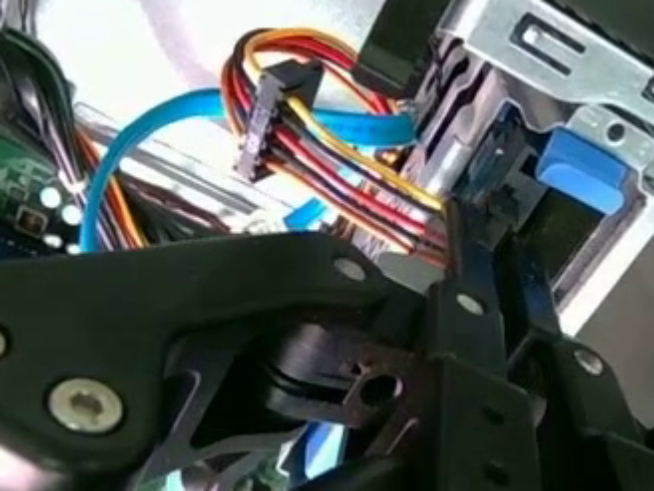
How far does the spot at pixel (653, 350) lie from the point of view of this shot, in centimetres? 23.7 centimetres
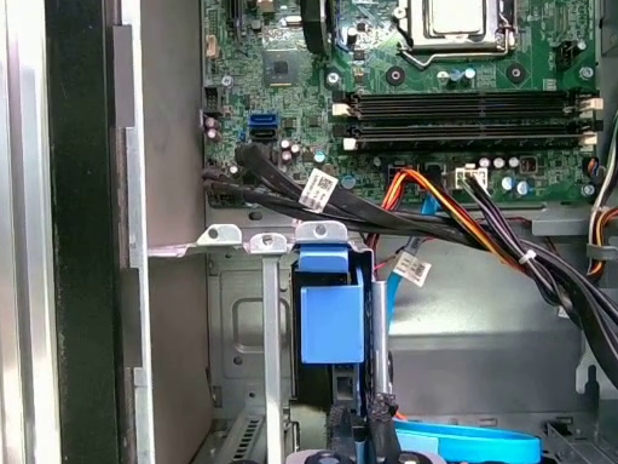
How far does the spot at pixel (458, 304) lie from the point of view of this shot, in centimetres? 31.5 centimetres
